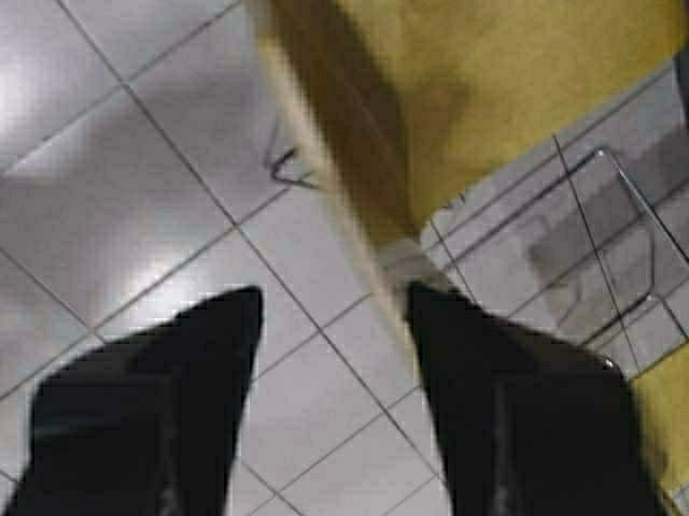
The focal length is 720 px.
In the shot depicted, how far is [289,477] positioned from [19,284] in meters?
0.642

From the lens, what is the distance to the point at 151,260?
1.121m

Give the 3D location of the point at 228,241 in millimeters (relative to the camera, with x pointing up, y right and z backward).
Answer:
(59, -188, -1146)

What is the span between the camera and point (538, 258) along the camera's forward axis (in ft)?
4.495

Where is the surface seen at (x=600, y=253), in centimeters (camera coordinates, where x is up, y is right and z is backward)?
(5.0, 50.5, -141.8)

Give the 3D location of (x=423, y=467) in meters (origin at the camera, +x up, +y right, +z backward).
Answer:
(-0.413, 0.169, -1.556)

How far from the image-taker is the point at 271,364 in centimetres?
128.7

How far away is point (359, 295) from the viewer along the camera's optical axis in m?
1.278

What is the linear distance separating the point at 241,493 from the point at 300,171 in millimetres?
657

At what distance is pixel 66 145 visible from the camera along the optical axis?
99.5cm

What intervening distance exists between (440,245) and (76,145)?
2.062 feet

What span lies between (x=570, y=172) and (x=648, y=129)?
16.9 cm

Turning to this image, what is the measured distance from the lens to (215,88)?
3.355ft

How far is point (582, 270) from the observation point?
56.01 inches

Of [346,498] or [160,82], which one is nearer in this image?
[160,82]

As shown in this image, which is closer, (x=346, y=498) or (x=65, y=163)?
(x=65, y=163)

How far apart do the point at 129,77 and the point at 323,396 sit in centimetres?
67.8

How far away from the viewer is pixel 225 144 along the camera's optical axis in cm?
106.7

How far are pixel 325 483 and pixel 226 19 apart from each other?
36.55 inches

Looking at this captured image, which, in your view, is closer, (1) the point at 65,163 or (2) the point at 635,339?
(1) the point at 65,163

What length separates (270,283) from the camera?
120.6 cm
